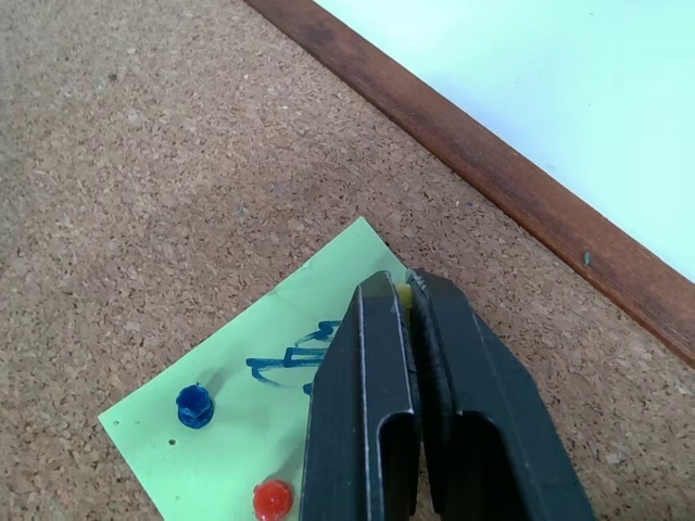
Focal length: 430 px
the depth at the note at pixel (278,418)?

It's about 9.3 centimeters away.

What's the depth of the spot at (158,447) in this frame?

Roughly 9.1 centimeters from the viewpoint.

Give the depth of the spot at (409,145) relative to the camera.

Approximately 12.8 centimeters.

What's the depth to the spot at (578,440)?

Close to 9.2 centimeters.

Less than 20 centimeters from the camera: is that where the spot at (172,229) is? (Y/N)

Y

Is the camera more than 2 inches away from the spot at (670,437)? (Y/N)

Y

